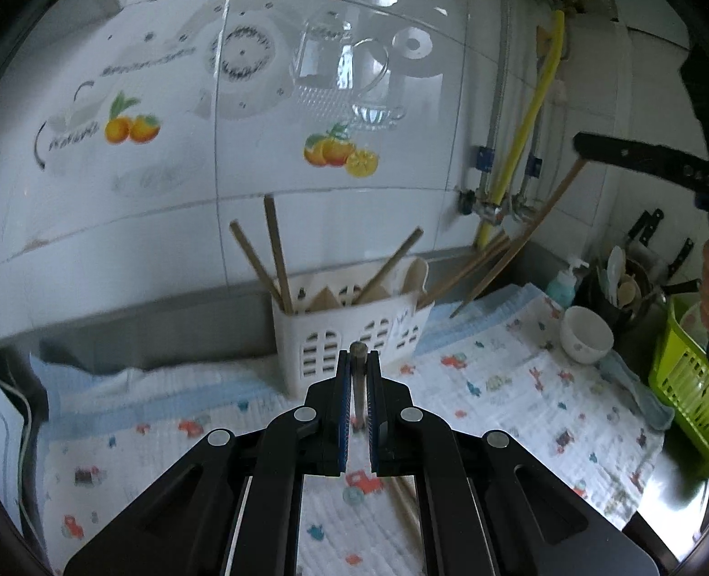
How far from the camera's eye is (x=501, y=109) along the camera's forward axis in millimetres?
315

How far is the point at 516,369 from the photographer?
384mm

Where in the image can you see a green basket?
[688, 371]

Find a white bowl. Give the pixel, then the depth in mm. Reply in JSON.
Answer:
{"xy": [585, 335], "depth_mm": 420}

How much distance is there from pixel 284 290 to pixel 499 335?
402mm

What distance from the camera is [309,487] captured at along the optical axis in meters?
0.228

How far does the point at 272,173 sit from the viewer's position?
281mm

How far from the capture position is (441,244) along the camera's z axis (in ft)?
1.528

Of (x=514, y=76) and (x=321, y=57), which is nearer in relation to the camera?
(x=321, y=57)

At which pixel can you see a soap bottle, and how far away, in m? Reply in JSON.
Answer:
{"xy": [565, 284], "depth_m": 0.460}

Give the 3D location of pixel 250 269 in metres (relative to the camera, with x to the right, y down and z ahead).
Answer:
(-0.128, -0.023, 0.329)

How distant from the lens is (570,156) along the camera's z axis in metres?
0.422

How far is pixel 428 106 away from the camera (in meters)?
0.316

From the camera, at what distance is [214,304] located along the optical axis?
30.4 centimetres

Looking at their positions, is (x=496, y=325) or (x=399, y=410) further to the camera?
(x=496, y=325)

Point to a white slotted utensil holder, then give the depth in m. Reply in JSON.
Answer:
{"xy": [353, 331], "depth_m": 0.284}

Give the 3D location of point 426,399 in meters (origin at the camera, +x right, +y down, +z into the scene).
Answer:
(0.094, 0.146, 0.339)

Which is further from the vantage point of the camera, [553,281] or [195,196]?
[553,281]

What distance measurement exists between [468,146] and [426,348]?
33.1 cm

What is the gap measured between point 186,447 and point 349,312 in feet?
0.800

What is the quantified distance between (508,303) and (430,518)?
1.806 feet
